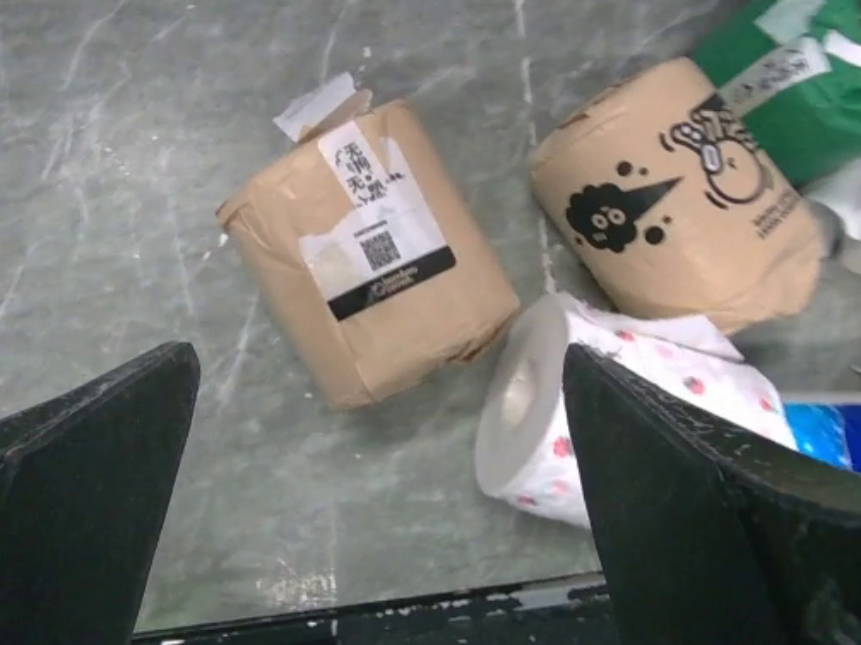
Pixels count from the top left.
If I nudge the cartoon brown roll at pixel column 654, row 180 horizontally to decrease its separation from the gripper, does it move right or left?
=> left
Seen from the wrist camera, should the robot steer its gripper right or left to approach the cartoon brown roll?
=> right
